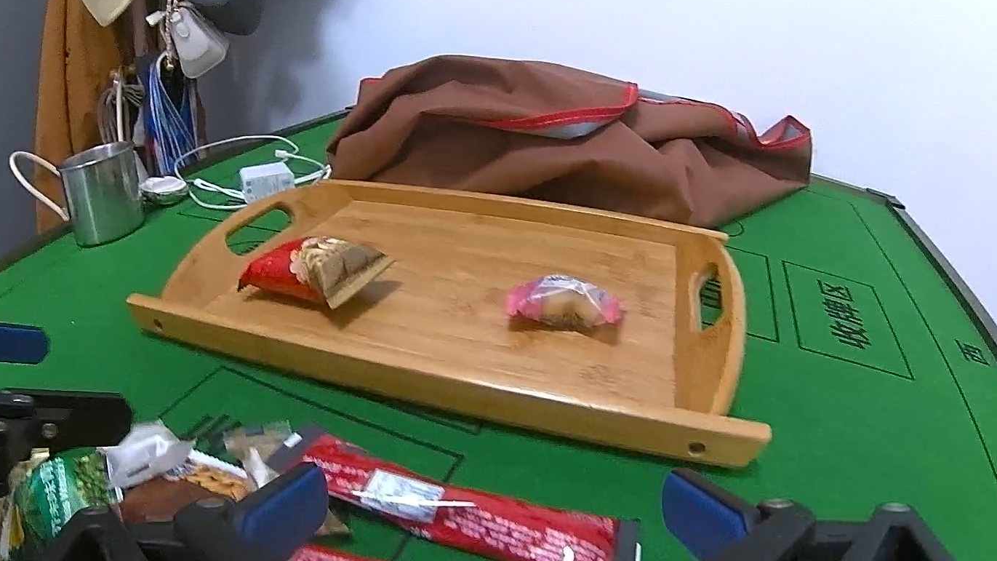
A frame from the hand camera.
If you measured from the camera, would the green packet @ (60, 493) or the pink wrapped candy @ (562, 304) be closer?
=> The green packet is closer.
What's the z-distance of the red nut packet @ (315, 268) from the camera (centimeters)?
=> I'd say 30.4 cm.
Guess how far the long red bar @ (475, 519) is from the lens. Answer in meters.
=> That's 0.197 m.
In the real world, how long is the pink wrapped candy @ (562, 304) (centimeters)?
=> Looks like 6.7 cm.
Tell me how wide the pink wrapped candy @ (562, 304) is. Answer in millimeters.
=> Roughly 30 mm.
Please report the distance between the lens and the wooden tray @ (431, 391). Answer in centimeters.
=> The depth is 25.6 cm.
